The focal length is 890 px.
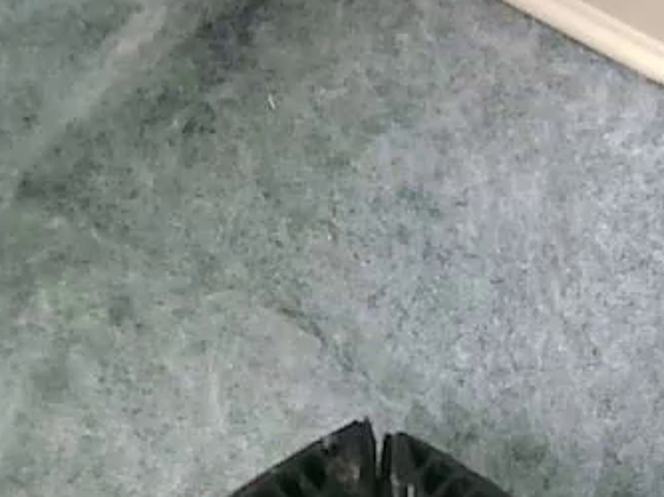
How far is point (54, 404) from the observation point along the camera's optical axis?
0.152 m

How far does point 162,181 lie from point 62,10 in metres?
0.039

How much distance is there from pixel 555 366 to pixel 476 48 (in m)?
0.064

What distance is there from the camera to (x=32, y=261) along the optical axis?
16.1 centimetres

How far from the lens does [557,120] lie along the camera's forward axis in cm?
16.8

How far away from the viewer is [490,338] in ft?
0.507

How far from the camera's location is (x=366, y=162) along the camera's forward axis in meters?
0.166

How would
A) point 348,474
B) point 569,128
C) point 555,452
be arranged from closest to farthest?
point 348,474 → point 555,452 → point 569,128

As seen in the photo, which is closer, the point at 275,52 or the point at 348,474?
the point at 348,474

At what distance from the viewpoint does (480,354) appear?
15.4cm

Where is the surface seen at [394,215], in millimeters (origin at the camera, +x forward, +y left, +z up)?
(163, -11, 6)

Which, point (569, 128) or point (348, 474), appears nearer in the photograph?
point (348, 474)

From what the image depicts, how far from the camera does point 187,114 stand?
0.170 m

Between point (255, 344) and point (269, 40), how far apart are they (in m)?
0.059

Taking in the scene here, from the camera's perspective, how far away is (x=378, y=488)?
0.401 ft

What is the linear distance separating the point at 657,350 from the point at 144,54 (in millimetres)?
108

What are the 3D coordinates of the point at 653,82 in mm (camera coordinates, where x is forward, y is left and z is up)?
(171, -62, 32)

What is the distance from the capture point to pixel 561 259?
15.9 centimetres

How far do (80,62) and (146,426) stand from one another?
0.068 m

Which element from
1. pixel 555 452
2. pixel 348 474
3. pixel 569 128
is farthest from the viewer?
pixel 569 128

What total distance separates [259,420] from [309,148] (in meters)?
0.051

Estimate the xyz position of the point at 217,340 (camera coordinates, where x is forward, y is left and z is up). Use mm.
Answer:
(155, 19, -16)

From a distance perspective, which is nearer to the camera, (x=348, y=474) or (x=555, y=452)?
(x=348, y=474)
